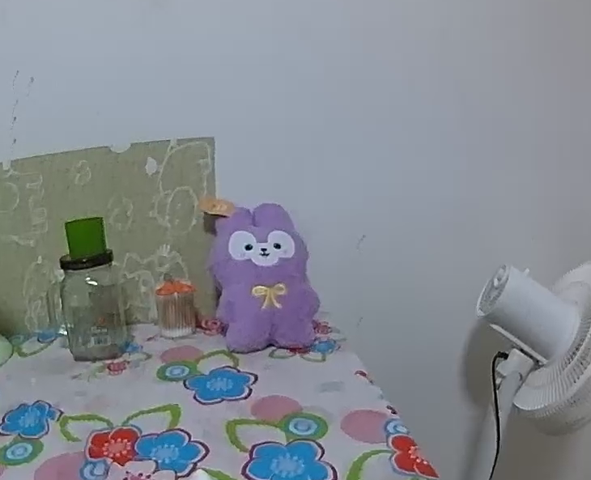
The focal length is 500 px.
The spot at 41,381 has a depth from the camera of 548mm.
The white floor fan at 558,347 and the spot at 487,169 differ in depth, and the closer of them is the white floor fan at 558,347.
From the look of it, the spot at 488,48 is 804mm from the camera.
